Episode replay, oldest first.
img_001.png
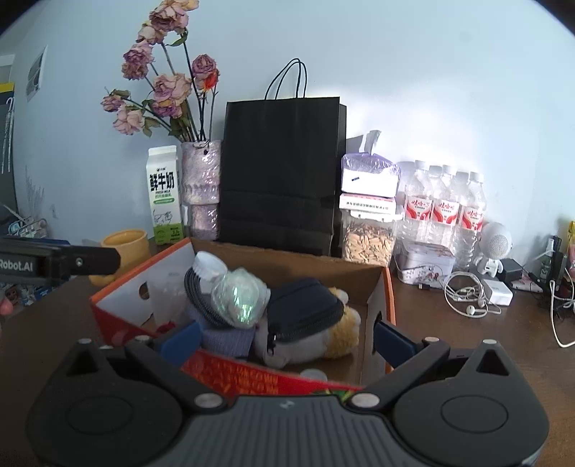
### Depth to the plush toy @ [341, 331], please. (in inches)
Roughly 10.6in.

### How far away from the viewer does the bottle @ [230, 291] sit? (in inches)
Approximately 10.4in.

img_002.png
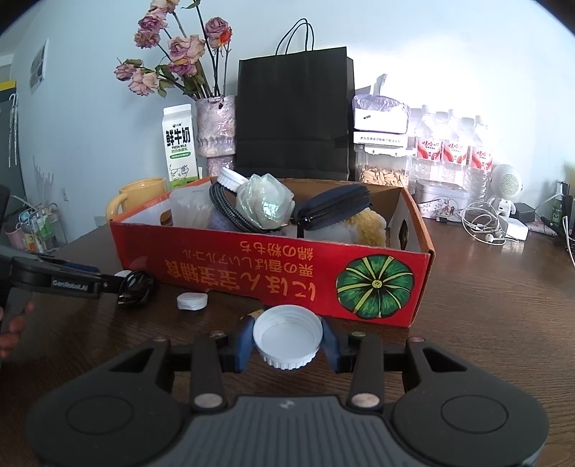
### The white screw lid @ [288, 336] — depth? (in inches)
Around 5.2in.

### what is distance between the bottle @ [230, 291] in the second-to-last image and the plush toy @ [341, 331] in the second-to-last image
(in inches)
approx 4.8in

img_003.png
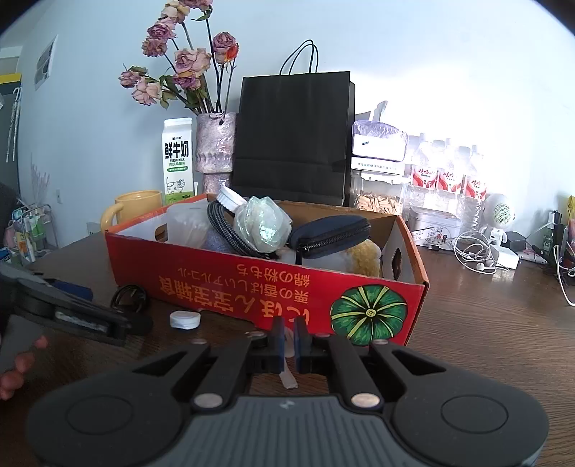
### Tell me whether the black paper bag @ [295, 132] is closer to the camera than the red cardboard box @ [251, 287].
No

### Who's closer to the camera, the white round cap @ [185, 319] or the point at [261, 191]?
It's the white round cap @ [185, 319].

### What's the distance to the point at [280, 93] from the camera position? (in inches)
It's about 19.5in away.

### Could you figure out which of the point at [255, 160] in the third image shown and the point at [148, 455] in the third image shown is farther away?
It would be the point at [255, 160] in the third image shown.

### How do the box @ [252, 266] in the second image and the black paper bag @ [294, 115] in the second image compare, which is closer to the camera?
the box

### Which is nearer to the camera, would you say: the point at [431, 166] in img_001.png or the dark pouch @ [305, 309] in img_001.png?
The dark pouch @ [305, 309] in img_001.png, I think.

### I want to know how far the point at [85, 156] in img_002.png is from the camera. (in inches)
Roughly 37.4in from the viewpoint.

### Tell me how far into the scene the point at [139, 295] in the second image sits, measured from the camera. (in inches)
Looks like 9.3in.

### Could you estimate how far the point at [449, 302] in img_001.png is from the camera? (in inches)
It's about 15.5in away.

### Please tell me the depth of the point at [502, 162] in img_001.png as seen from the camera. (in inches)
Its depth is about 16.7in.

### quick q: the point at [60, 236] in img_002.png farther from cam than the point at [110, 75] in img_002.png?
Yes

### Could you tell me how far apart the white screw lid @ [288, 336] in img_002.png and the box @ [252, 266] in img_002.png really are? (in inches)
It comes to 3.8in.

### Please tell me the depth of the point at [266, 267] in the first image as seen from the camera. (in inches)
About 16.6in from the camera.

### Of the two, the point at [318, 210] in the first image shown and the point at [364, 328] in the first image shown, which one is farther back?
The more distant is the point at [318, 210] in the first image shown.

